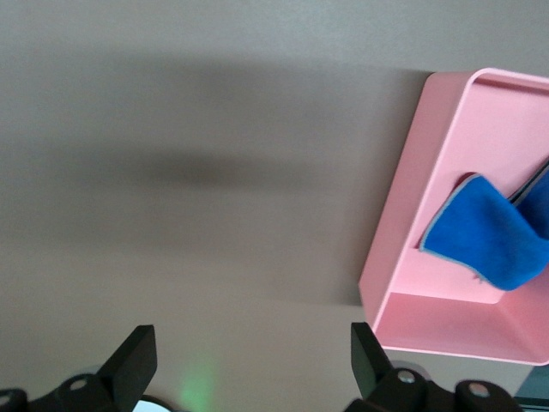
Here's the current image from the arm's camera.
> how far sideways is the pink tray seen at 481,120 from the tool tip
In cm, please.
Right by 24.9 cm.
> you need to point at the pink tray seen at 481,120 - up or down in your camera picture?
Up.
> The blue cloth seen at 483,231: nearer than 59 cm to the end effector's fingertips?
Yes.
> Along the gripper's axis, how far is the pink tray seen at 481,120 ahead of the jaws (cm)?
Approximately 22.9 cm.
